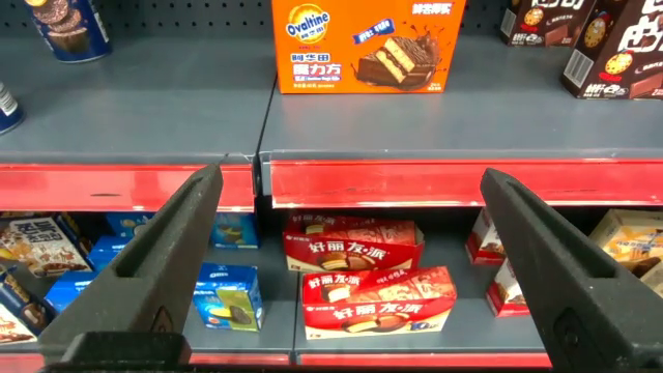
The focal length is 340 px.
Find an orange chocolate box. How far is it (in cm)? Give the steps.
Location: (365, 47)
Edge pixels: (276, 47), (455, 47)
Size in the image = 455 - 276 = 179 px
Physical size ≈ 15.4 cm
Distance from the camera = focal length * physical size / size in the image = 340 * 15.4 / 179 = 29.3 cm
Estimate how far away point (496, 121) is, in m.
0.28
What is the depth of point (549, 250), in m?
0.08
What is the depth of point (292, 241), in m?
0.56
